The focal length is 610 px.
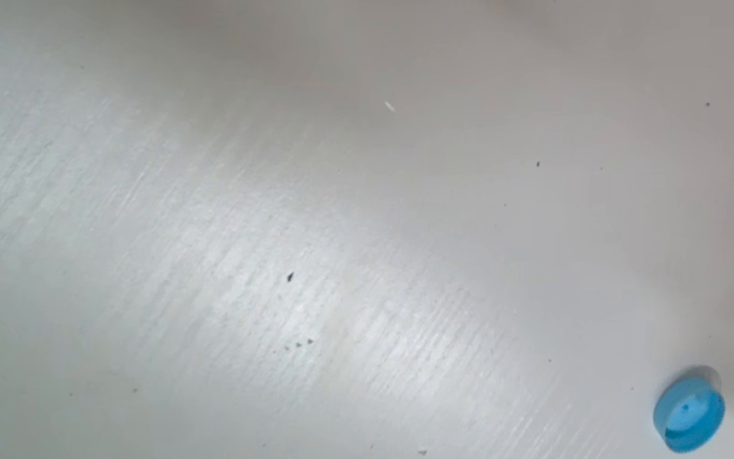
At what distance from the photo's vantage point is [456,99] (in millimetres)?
155

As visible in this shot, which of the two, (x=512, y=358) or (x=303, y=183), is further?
(x=512, y=358)

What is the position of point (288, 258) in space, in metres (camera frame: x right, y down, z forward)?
(-0.017, 0.006, 0.167)

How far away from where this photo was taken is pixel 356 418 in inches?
7.49

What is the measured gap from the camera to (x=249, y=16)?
14.2cm

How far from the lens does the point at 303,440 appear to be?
0.19 meters

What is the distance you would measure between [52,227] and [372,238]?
69 millimetres

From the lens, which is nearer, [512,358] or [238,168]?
[238,168]

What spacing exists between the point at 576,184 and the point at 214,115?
0.10 m

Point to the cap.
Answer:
(687, 411)

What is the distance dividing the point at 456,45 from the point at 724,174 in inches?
3.89

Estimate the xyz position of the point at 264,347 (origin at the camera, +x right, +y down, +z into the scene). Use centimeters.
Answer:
(-2.4, 2.8, 17.6)

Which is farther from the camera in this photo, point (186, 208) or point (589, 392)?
point (589, 392)

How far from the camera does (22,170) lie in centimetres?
15.1

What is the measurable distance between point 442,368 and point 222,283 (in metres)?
0.07

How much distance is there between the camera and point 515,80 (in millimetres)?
155

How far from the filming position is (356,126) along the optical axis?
0.507 ft

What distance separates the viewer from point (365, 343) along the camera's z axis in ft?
0.59
